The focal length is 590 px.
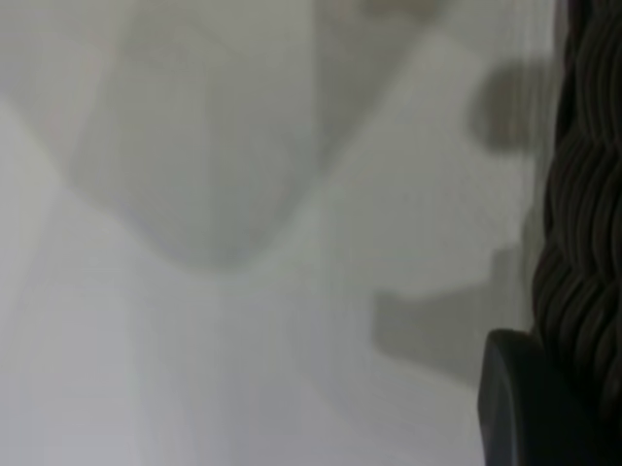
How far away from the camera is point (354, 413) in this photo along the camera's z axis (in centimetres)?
19.8

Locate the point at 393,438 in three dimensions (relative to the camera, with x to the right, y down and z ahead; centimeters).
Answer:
(2.5, 6.5, 19.5)

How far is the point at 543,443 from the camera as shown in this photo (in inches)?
3.40

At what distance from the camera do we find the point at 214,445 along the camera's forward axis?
0.222 m

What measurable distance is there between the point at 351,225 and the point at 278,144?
0.035 metres

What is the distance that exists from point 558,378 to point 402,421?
0.094 m

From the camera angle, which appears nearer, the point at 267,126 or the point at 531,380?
the point at 531,380

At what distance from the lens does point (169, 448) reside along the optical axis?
230 mm

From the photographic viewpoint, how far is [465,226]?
173 millimetres

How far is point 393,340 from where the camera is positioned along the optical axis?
0.617 ft

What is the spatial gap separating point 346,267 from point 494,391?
3.11 inches

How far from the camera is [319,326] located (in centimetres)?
19.7

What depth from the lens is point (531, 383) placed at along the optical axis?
0.339ft

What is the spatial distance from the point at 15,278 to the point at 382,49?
0.175 meters

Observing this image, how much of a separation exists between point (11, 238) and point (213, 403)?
0.352 feet

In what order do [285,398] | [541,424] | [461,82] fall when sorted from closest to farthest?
1. [541,424]
2. [461,82]
3. [285,398]

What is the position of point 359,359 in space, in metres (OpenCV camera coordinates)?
(0.013, 0.039, 0.194)

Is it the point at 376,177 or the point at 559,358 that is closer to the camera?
the point at 559,358

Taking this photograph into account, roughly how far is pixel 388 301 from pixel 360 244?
0.066 feet

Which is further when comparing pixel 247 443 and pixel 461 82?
pixel 247 443

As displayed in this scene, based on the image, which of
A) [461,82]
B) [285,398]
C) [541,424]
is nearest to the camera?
[541,424]

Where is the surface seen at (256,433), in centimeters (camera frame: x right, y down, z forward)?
(-2.2, 7.0, 21.4)

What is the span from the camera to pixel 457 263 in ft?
0.577
